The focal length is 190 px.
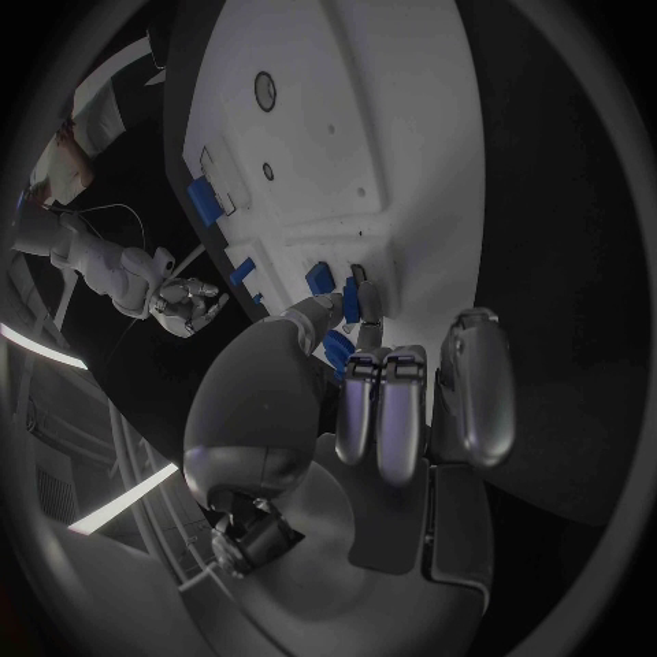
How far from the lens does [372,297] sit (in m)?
0.124

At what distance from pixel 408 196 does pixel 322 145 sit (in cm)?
5.2

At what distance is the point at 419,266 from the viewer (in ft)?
0.345

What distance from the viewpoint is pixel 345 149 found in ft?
0.255

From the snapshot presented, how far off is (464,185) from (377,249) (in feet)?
0.191

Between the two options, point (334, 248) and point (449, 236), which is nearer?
point (449, 236)

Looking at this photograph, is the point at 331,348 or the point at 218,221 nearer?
the point at 331,348

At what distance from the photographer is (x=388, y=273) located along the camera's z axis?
0.374 feet

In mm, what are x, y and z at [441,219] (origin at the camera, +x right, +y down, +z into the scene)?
(56, -46, 80)

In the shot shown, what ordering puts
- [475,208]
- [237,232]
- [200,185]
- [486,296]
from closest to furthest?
[475,208]
[486,296]
[200,185]
[237,232]

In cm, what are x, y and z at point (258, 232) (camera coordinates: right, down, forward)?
(-9.2, -9.8, 21.0)

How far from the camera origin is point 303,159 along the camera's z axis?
0.097 m

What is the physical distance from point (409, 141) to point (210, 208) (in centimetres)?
26.6

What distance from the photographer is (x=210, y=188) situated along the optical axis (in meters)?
0.202

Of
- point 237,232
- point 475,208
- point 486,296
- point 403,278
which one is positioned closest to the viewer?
point 475,208

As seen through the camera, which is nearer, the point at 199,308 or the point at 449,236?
the point at 449,236

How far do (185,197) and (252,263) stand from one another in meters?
0.391

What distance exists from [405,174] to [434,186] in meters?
0.015

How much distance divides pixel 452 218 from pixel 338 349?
17.4 cm

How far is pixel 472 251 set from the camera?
0.077m

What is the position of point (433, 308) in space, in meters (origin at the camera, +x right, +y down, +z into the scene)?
(0.070, -0.012, 0.117)

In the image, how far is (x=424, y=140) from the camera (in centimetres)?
6.1

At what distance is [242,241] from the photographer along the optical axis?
0.817 feet
